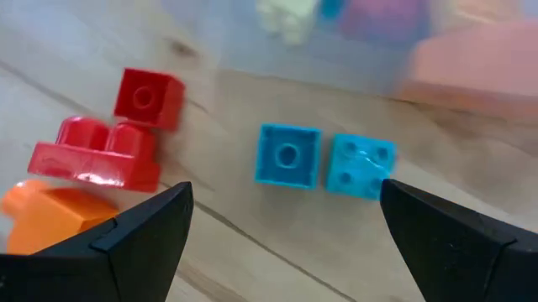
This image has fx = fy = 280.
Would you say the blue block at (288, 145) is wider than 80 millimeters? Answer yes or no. No
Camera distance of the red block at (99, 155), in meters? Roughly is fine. 0.15
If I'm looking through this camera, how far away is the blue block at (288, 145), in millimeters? 149
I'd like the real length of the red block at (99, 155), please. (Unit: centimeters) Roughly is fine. 6
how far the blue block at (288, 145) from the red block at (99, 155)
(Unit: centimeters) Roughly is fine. 11
